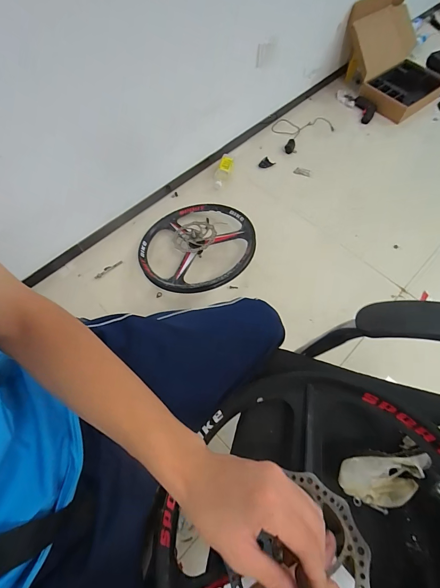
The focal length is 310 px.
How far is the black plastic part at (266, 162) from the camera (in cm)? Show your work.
Edges: (267, 157), (258, 167)
True span ~ 6.2 cm
Span in the image = sqrt((267 - 258)**2 + (167 - 157)**2) = 13 px
Distance from the camera = focal length * true span / span in the image = 310 * 6.2 / 13 = 147.8 cm
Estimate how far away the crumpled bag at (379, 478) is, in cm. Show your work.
Edges: (339, 470), (430, 466)
True span ~ 12.1 cm
Span in the image = sqrt((430 - 339)**2 + (470 - 466)**2) = 91 px
Distance from the camera = focal length * true span / span in the image = 310 * 12.1 / 91 = 41.2 cm
